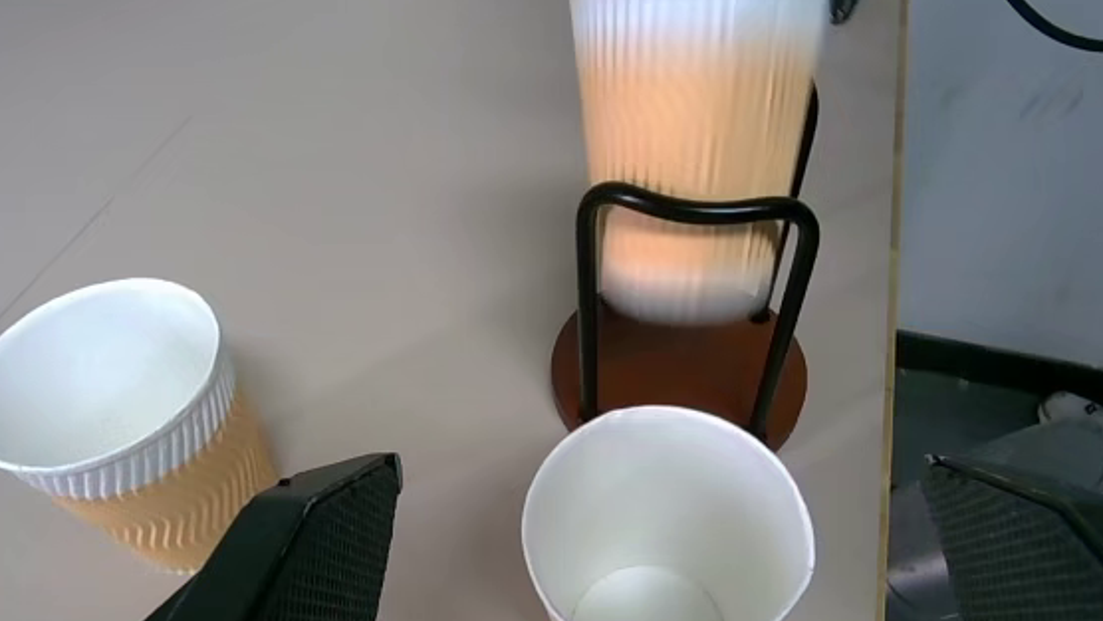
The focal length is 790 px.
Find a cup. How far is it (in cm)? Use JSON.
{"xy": [106, 397], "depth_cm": 25.8}
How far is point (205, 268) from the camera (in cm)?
37.6
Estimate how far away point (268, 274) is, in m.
0.371
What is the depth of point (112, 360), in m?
0.256
